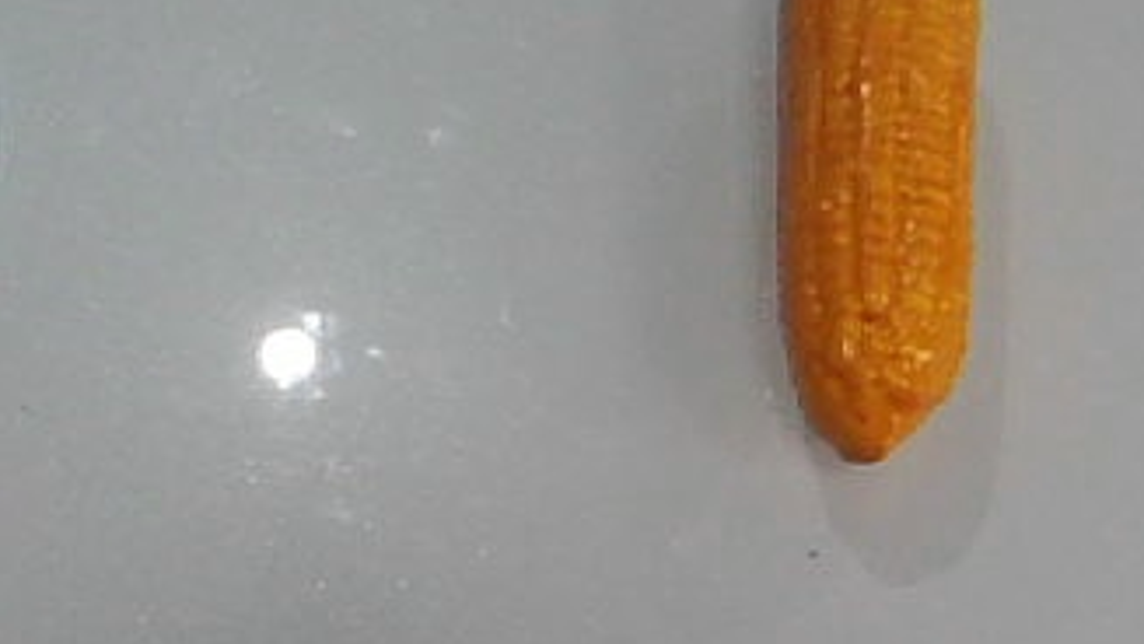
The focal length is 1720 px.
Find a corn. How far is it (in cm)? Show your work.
Position in the image: (883, 159)
Opposite edges: (778, 172), (974, 178)
Size in pixels = √((974 − 778)² + (178 − 172)²) = 196 px
Actual size ≈ 4.0 cm
Depth = focal length × actual size ÷ size in pixels = 1720 × 4.0 ÷ 196 = 35.1 cm
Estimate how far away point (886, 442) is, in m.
0.339
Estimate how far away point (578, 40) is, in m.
0.411
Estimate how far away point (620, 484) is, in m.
0.355
